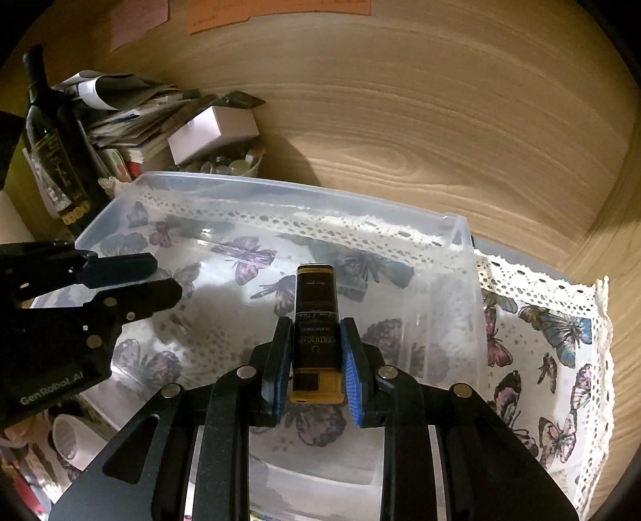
In this image, the depth of the point at (280, 233) is roughly 22.0 cm.
In this image, the depth of the point at (345, 431) is roughly 12.1 cm.
In this image, the depth of the point at (498, 398) is roughly 12.2 cm.
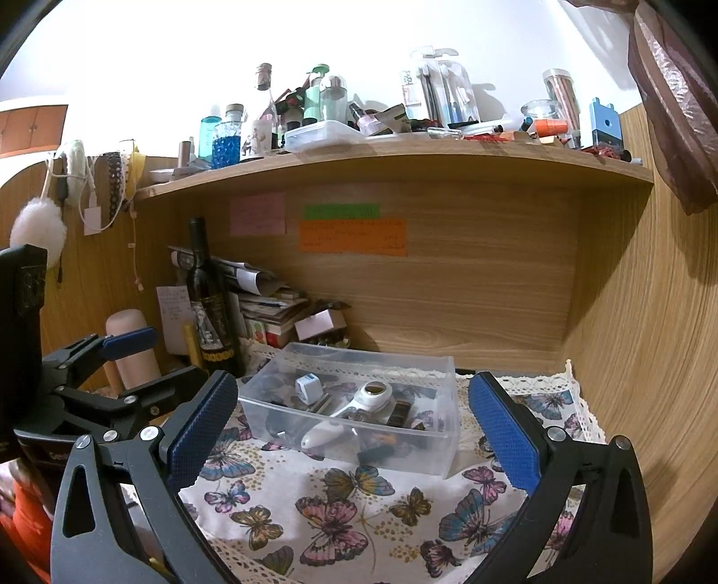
In this image, the depth of the point at (507, 239) is roughly 40.2 cm.
In this image, the depth of the point at (234, 355) is roughly 45.1 cm.
In this image, the depth of the point at (442, 331) is roughly 48.7 cm.
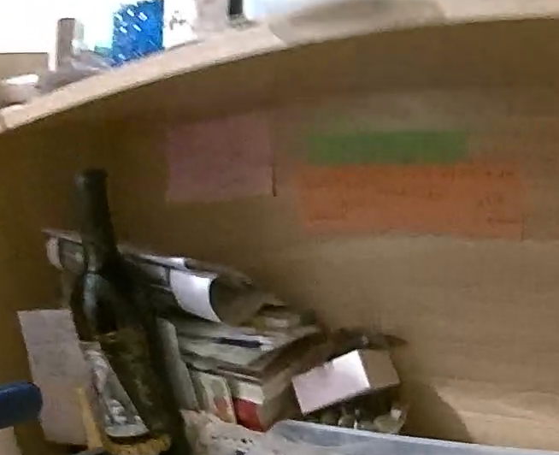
In this image, the depth of the point at (32, 387) is roughly 22.2 cm.
In this image, the depth of the point at (116, 446) is roughly 42.4 cm.
In this image, the depth of the point at (196, 76) is roughly 31.2 cm.
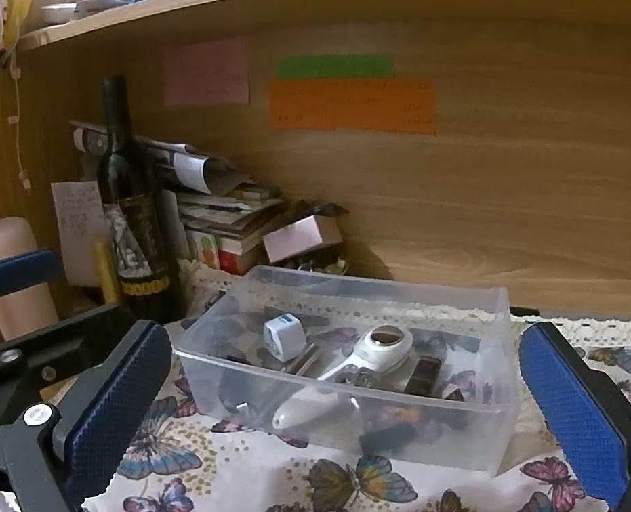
In this image, the depth of the point at (215, 389) is roughly 31.6 cm.
In this image, the depth of the point at (516, 15) is roughly 31.9 cm.
In this image, the depth of the point at (516, 164) is roughly 41.7 cm.
